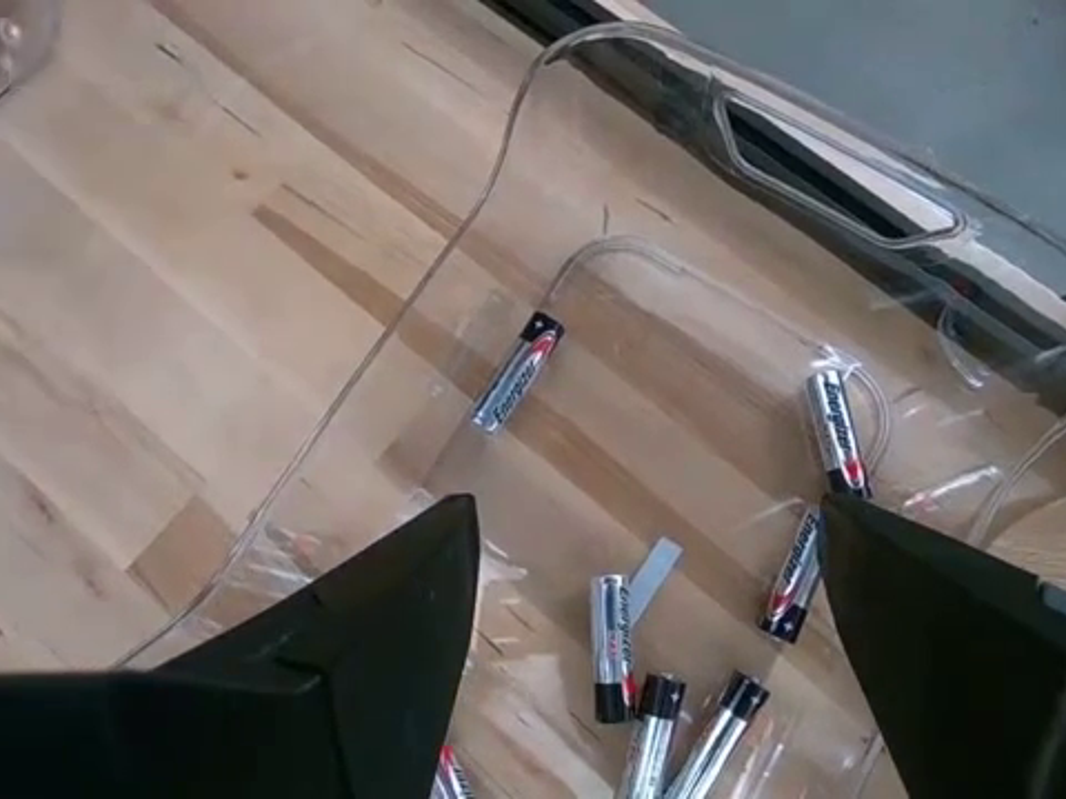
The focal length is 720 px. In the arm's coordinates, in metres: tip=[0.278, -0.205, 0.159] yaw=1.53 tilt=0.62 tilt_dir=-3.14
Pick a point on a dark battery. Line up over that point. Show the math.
Dark battery: pixel (827, 391)
Where the gripper would land: (632, 562)
Error right in the picture ~ 0.075 m
Error up in the picture ~ 0.064 m
Picture right, in the arm's axes = (cos(yaw), sin(yaw)) = (cos(1.53), sin(1.53)) = (0.041, 0.999)
Picture up, in the arm's axes = (-sin(yaw), cos(yaw)) = (-0.999, 0.041)
Move = error right * picture right + error up * picture up = 0.075 * (0.041, 0.999) + 0.064 * (-0.999, 0.041) = (-0.061, 0.078) m
Goal = tip + move = (0.278, -0.205) + (-0.061, 0.078) = (0.217, -0.127) m
Distance to move = sqrt((-0.061)**2 + 0.078**2) = 0.099 m
Already lined up (within 0.02 m)? 0.099 >= 0.02, so no
